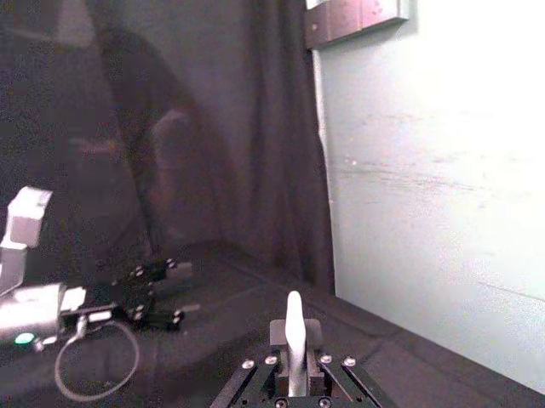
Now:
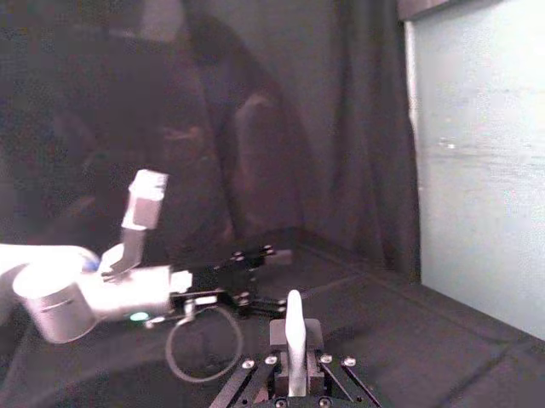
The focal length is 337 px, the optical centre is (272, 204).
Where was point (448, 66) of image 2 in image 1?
[349, 91]
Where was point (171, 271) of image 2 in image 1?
[64, 289]
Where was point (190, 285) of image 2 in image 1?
[82, 302]
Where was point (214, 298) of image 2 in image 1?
[108, 314]
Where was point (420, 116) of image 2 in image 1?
[327, 135]
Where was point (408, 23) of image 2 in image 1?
[314, 51]
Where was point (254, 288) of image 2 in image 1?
[150, 301]
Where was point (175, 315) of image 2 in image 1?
[68, 334]
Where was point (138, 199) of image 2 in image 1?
[16, 218]
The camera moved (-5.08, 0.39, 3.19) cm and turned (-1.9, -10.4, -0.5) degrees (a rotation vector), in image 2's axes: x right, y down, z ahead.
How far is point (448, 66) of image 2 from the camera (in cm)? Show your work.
Match in image 1: (349, 91)
Lens distortion: small
With the camera's turn undone = (349, 91) rotated by (1.9, 10.4, 0.5) degrees = (419, 72)
Shift in x = 419 − 448 = -29 px
Pixels from centre = 419 − 272 = 147 px
Depth = (focal length × move right − pixels from centre × move ahead) / shift = (337 × (-5.08) − 147 × 3.19) / (-29) = (-1711.96 − 468.93) / (-29) = -2180.89 / (-29) = 75.2 cm
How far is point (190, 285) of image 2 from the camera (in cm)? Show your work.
Match in image 1: (82, 302)
Lens distortion: small
With the camera's turn undone = (82, 302) rotated by (1.9, 10.4, 0.5) degrees = (156, 282)
Shift in x = 156 − 190 = -34 px
Pixels from centre = 156 − 272 = -116 px
Depth = (focal length × move right − pixels from centre × move ahead) / shift = (337 × (-5.08) − (-116) × 3.19) / (-34) = (-1711.96 − (-370.04)) / (-34) = -1341.92 / (-34) = 39.5 cm
